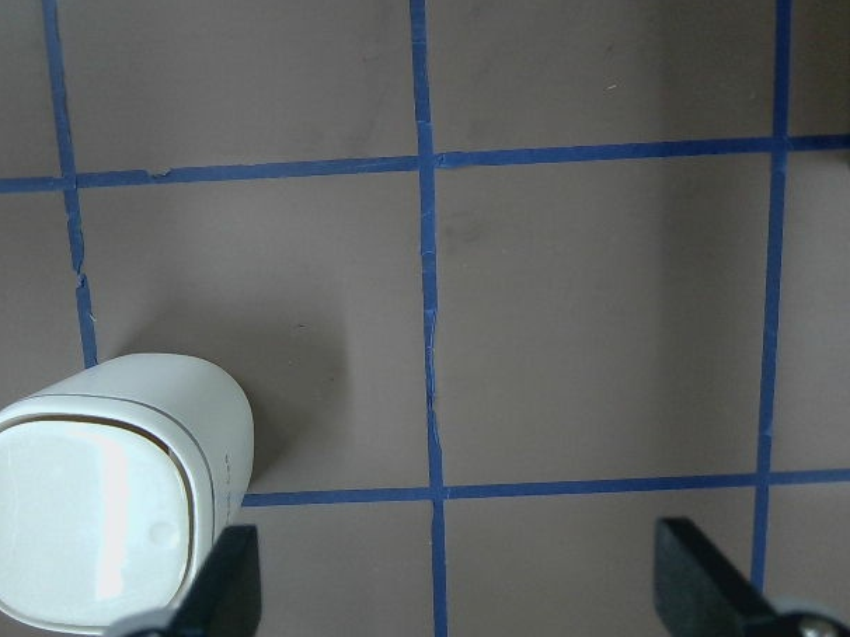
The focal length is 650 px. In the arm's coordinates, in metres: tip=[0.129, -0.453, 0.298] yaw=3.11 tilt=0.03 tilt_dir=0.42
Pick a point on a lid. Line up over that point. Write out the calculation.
Lid: pixel (82, 503)
Going straight down, the gripper lands at: (433, 338)
Offset right in the image ≈ -0.183 m
Offset up in the image ≈ -0.061 m
Image right, in the arm's axes = (cos(yaw), sin(yaw)) = (cos(3.11), sin(3.11)) = (-1.000, 0.032)
Image up, in the arm's axes = (-sin(yaw), cos(yaw)) = (-0.032, -1.000)
Move = offset right × image right + offset up × image up = -0.183 × (-1.000, 0.032) + (-0.061) × (-0.032, -1.000) = (0.185, 0.055) m
Goal = tip + move = (0.129, -0.453) + (0.185, 0.055) = (0.314, -0.398) m
Distance to move = √(0.185² + 0.055²) = 0.193 m
Already lined up (within 0.02 m)? 0.193 ≥ 0.02, so no
